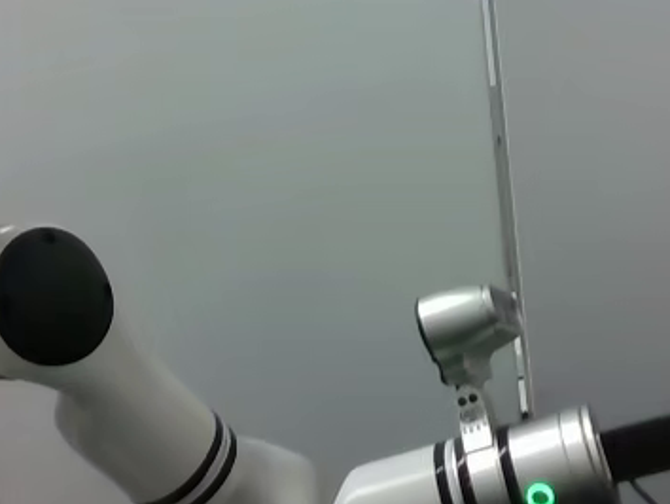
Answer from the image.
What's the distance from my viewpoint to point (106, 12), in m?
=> 0.820 m, roughly.
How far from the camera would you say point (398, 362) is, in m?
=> Somewhere near 0.816 m.
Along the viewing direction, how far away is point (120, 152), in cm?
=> Close to 82.8 cm.
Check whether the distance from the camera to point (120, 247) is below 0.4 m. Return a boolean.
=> false
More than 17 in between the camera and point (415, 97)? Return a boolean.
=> true
